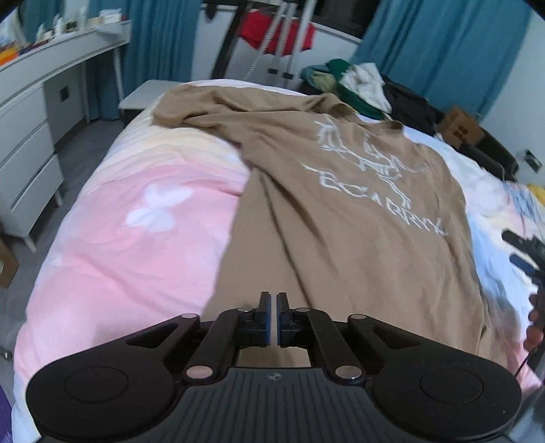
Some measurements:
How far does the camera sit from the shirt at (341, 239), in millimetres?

285

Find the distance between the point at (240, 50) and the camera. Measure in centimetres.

130.5

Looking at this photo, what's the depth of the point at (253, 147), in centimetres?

33.8

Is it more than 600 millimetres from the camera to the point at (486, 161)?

Yes.

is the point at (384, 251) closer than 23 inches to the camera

Yes.

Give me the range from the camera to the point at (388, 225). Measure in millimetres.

333

